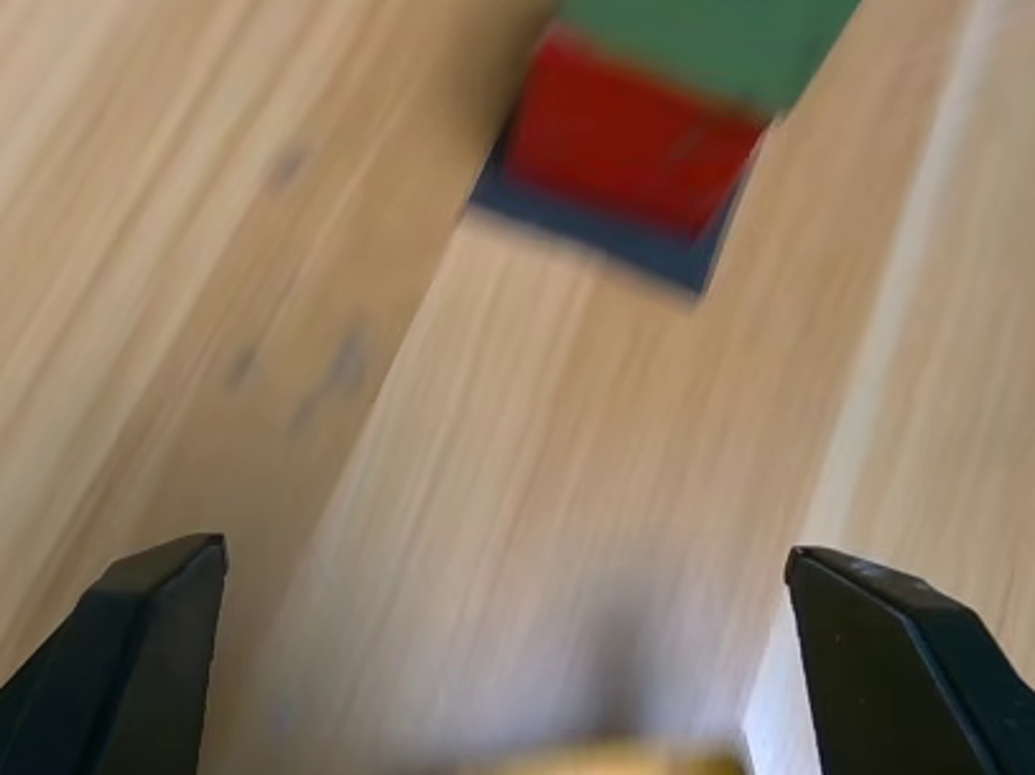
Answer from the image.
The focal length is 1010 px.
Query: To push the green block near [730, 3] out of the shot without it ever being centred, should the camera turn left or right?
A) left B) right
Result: A)
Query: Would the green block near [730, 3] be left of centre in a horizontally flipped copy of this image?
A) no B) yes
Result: B)
